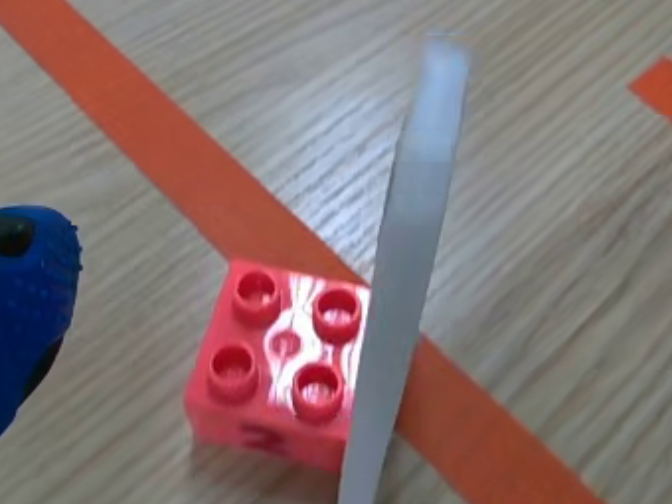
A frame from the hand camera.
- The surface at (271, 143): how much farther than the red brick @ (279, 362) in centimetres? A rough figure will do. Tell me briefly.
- by 5 cm
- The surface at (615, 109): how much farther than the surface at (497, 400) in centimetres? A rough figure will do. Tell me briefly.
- by 4 cm
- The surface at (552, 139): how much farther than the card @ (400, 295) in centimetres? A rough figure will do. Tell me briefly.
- by 11 cm
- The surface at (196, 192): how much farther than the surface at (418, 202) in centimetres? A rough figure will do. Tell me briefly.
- by 11 cm
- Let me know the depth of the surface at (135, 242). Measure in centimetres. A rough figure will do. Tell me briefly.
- Roughly 18 cm.
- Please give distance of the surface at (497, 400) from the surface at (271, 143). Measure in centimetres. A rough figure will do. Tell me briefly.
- Straight line: 8 cm.
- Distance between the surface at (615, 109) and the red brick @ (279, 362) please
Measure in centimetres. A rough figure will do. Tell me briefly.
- ~12 cm
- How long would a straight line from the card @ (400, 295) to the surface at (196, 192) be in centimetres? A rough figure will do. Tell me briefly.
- About 11 cm, straight-line.
